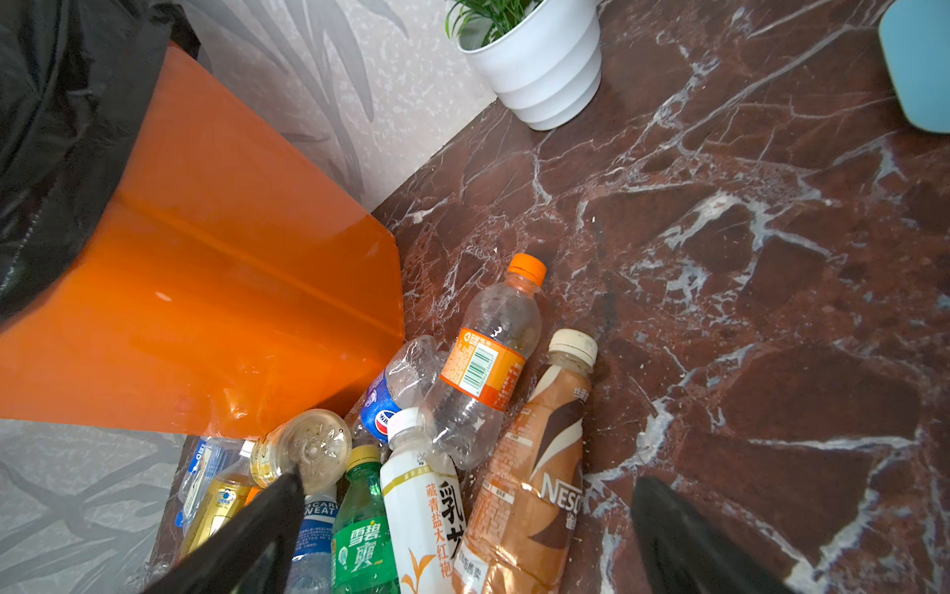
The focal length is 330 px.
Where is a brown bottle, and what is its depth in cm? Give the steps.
Location: (512, 551)
Opposite edges: (493, 454), (581, 480)
Span in pixels = √((581 - 493)² + (480 - 454)²) = 92 px
Physical span ≈ 5.3 cm
Depth = focal length · physical span / span in pixels = 330 · 5.3 / 92 = 19.0 cm
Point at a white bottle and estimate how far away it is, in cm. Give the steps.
Location: (417, 473)
Opposite edges: (386, 508), (460, 494)
Span in pixels = √((460 - 386)² + (508 - 494)²) = 75 px
Physical span ≈ 5.4 cm
Depth = focal length · physical span / span in pixels = 330 · 5.4 / 75 = 23.8 cm
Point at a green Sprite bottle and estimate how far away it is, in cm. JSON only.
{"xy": [364, 562], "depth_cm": 23.5}
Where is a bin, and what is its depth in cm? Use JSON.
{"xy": [219, 316], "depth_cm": 24.3}
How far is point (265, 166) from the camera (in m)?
0.322
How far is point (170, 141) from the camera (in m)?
0.245
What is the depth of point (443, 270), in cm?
39.9
